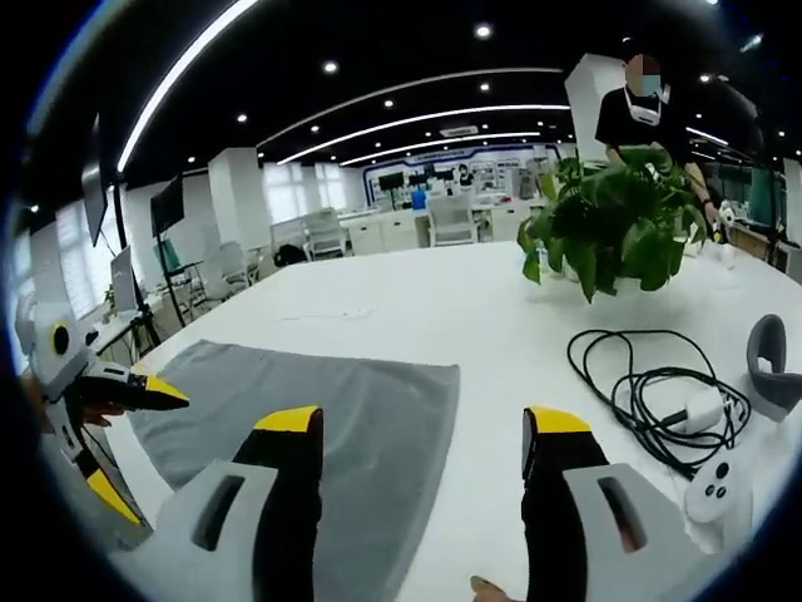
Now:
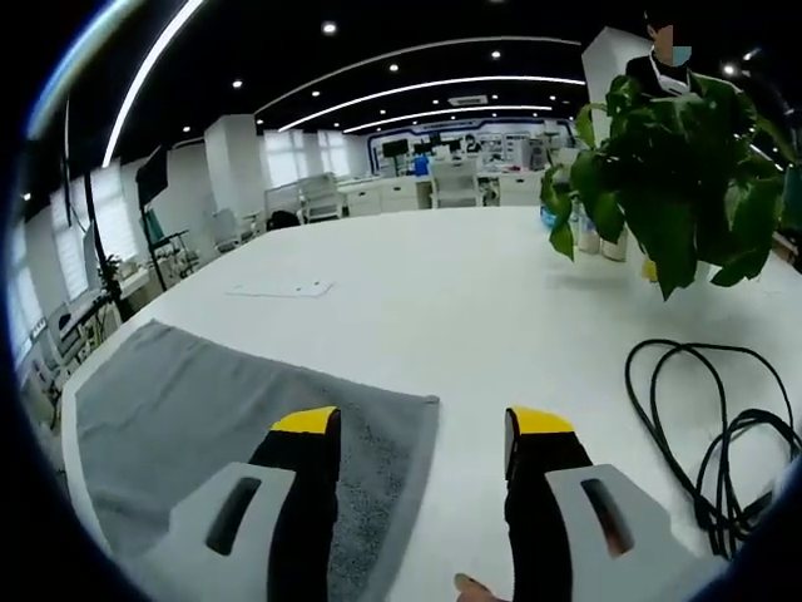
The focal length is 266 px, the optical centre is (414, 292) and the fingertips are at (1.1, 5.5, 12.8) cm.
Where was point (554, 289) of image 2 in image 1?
[530, 307]
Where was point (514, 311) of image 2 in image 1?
[500, 321]
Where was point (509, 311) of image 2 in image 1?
[497, 321]
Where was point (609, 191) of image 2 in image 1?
[559, 238]
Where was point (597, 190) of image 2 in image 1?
[551, 237]
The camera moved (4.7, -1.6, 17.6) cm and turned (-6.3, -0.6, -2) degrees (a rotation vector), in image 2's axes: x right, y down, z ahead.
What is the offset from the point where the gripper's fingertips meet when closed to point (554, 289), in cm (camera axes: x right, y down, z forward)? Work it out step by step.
Same point in image 1: (530, 307)
Lens distortion: too large to triangulate
Depth ≈ 32.0 cm
Right of the camera ≈ 18.8 cm
Down from the camera ≈ -0.4 cm
Offset = (right, down, depth) - fingertips = (18.8, -0.4, 32.0) - (1.1, 5.5, 12.8) = (17.7, -5.9, 19.2) cm
Between the fingers? no
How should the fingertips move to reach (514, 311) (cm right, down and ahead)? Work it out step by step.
Same point in image 1: (500, 321)
Lens distortion: small
Corrected for the turn = (500, 321) rotated by (6.3, 0.6, 2) degrees = (502, 295)
Disparity in y = 295 - 311 = -16 px
Pixels from centre = 295 - 292 = 3 px
Depth = (focal length × move down - pixels from centre × move ahead) / disparity = (266 × (-1.6) - 3 × 17.6) / (-16) = (-425.6 - 52.8) / (-16) = -478.4 / (-16) = 29.9 cm
Right of the camera ≈ 11.9 cm
Down from the camera ≈ 2.3 cm
Offset = (right, down, depth) - fingertips = (11.9, 2.3, 29.9) - (1.1, 5.5, 12.8) = (10.8, -3.2, 17.1) cm
Between the fingers? no
